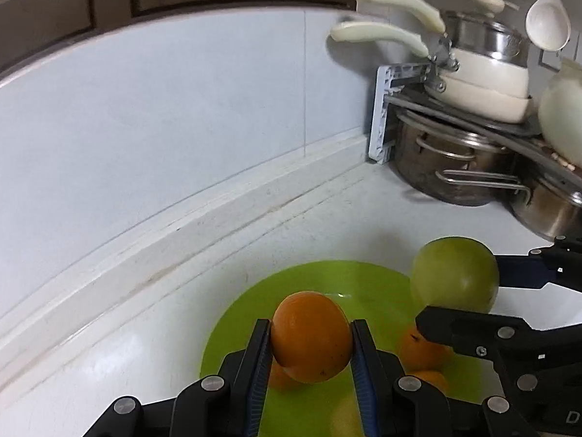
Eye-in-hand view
Query: If the image were flipped only top to bottom, which side of the green fruit at (453, 271) would the small glossy orange citrus fruit at (309, 328) be on, right or left?
Result: left
Query: Looking at a see-through print of this image from behind, is the green fruit at (453, 271) to the left or right of the small glossy orange citrus fruit at (309, 328)?
Result: left
